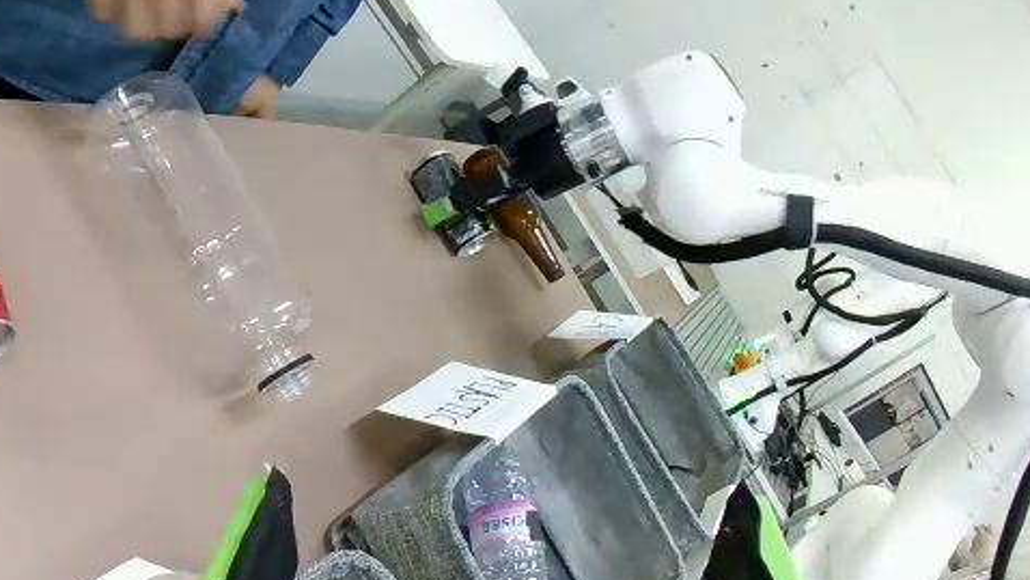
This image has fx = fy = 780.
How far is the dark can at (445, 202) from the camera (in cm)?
87.1
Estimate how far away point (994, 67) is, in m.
2.593
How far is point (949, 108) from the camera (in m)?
2.729
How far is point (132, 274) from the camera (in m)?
0.482
